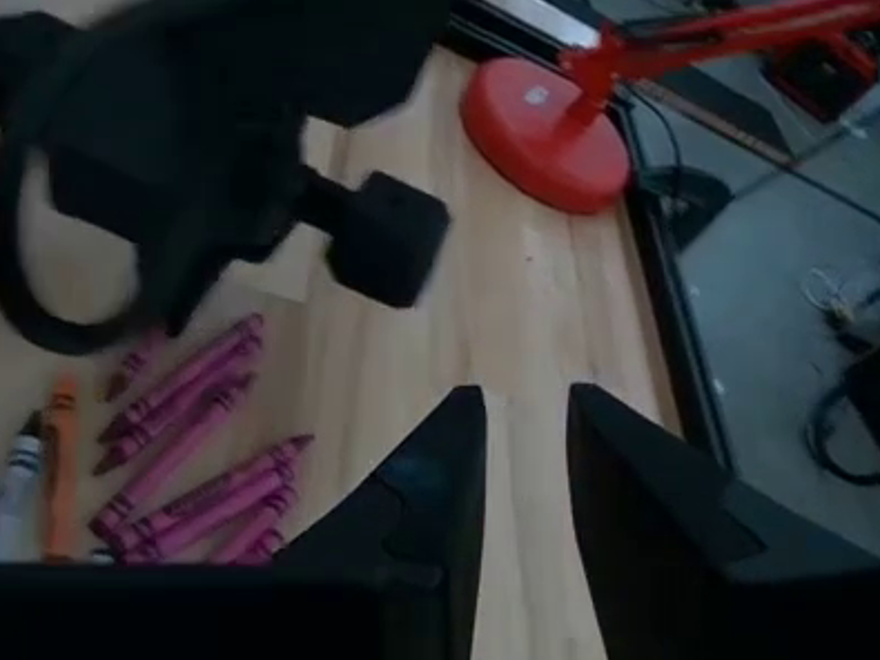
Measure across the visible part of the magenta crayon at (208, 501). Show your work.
Real size ≈ 7.9 cm
Edges: (115, 550), (299, 454)
Size in the image = √((299 − 115)² + (550 − 454)²) = 208 px
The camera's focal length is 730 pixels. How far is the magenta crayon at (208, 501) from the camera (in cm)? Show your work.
Distance = focal length × real size ÷ size in the image = 730 × 7.9 ÷ 208 = 27.7 cm
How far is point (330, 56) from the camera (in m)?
0.166
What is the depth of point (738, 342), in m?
2.133
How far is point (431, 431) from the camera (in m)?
0.088
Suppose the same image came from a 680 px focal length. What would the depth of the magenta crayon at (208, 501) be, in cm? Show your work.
Distance = focal length × real size ÷ size in the image = 680 × 7.9 ÷ 208 = 25.8 cm
